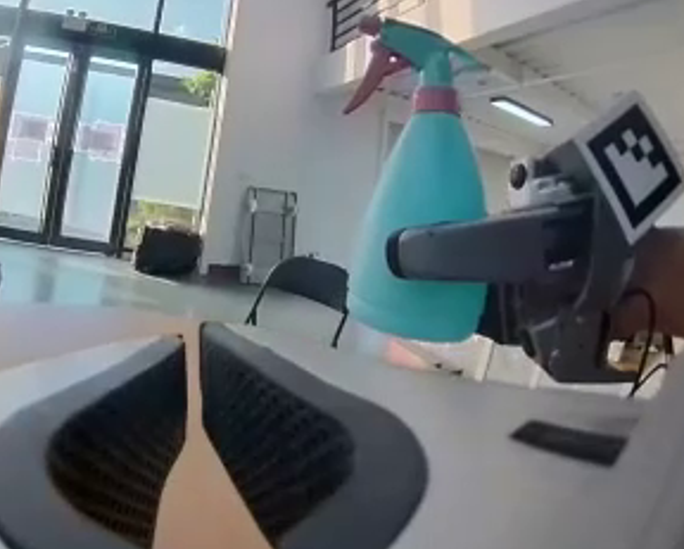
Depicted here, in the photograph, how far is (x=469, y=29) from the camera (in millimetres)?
2212

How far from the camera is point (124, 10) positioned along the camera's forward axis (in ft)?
8.48

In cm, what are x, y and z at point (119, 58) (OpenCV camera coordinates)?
(-216.5, -218.5, 272.8)

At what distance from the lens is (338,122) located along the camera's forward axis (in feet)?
13.51

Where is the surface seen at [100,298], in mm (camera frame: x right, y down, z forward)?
(-1668, 269, 2251)

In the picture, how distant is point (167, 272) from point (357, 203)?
2423 millimetres

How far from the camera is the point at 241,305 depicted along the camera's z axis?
3026mm

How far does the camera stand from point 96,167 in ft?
9.67

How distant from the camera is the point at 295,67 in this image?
3.64m

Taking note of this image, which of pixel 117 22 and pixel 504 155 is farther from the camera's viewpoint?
pixel 504 155

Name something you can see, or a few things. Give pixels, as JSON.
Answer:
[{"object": "bottle", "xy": [438, 193]}]

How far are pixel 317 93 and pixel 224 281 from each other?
2.36 metres

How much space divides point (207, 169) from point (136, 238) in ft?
3.56

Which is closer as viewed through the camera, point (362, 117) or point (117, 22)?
point (117, 22)

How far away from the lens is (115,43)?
8.631 ft

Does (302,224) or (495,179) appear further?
(495,179)

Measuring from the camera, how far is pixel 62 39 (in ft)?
7.56

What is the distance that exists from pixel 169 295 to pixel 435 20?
301.1 cm
